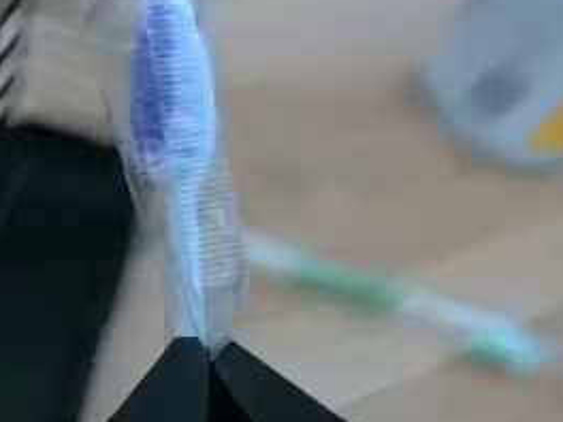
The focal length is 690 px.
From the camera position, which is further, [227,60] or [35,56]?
[227,60]

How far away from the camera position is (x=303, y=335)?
0.314 meters

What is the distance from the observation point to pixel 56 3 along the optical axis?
39.8 cm

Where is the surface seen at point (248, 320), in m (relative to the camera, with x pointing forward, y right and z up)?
(0.307, -0.015, -0.048)

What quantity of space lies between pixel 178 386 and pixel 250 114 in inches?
12.78

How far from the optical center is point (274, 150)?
38.6cm

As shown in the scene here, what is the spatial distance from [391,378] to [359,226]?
8.6 centimetres

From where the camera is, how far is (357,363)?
1.037ft

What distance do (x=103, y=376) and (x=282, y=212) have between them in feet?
0.444

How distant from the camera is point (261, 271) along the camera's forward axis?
1.075ft

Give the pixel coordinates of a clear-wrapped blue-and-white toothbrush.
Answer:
[169, 128]

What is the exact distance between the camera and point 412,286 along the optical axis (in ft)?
1.182

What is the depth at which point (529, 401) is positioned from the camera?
34.2cm

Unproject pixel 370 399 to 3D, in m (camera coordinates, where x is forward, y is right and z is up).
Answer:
(0.306, 0.036, -0.081)

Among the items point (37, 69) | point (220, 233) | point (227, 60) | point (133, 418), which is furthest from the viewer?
point (227, 60)

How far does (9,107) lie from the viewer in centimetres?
33.0

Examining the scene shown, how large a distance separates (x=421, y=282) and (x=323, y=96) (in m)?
0.133

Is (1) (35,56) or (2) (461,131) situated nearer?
(1) (35,56)
